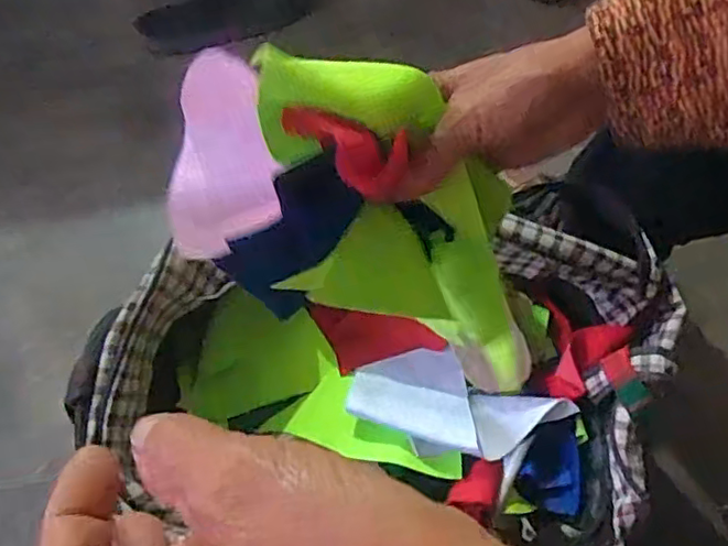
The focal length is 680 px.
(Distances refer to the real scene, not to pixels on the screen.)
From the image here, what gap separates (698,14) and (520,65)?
82mm

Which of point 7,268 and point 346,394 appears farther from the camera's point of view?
point 7,268

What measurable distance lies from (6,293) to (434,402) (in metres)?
0.53

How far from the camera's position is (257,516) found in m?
0.14

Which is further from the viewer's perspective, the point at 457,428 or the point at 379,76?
the point at 457,428

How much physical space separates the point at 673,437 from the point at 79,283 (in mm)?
675

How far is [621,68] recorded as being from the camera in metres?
0.32

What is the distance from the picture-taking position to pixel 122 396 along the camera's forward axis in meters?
0.51

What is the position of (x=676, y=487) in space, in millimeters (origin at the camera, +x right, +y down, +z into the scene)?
(302, 207, 657)

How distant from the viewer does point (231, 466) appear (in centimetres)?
15.3

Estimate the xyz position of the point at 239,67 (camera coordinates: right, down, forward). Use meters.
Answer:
(-0.061, -0.101, 0.335)

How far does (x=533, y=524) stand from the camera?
0.54 meters

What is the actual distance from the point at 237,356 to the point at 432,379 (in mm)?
190

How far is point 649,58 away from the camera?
319 mm

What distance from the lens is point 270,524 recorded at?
0.14 meters

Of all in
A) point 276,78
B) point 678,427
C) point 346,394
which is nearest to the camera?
point 276,78

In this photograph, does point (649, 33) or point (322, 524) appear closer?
point (322, 524)

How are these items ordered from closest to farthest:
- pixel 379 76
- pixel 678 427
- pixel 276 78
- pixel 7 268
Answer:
pixel 276 78
pixel 379 76
pixel 678 427
pixel 7 268

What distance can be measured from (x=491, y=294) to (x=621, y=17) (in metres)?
0.20

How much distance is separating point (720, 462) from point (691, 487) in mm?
39

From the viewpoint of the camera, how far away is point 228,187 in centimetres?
37.9

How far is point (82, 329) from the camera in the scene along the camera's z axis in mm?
789

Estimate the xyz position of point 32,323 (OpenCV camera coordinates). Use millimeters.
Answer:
(-380, 57, 779)
